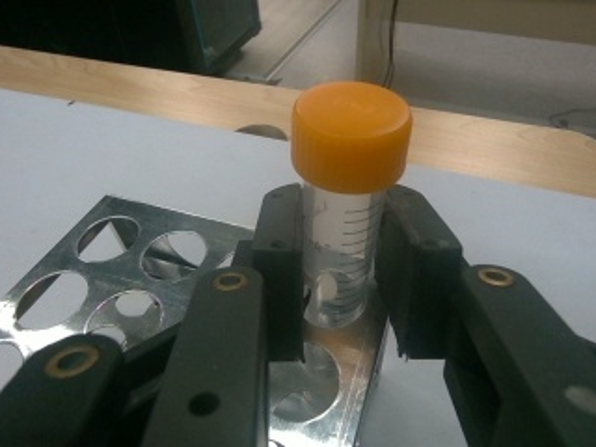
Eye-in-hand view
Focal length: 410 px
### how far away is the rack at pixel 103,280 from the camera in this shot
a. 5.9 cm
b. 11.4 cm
b

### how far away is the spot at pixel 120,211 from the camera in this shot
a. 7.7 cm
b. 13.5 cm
b

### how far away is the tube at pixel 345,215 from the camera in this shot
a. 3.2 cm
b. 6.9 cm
b

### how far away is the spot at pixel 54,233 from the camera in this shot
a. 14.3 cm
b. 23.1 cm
b

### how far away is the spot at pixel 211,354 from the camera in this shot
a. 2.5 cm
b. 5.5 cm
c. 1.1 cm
b

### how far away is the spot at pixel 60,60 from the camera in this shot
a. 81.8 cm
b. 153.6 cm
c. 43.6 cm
c

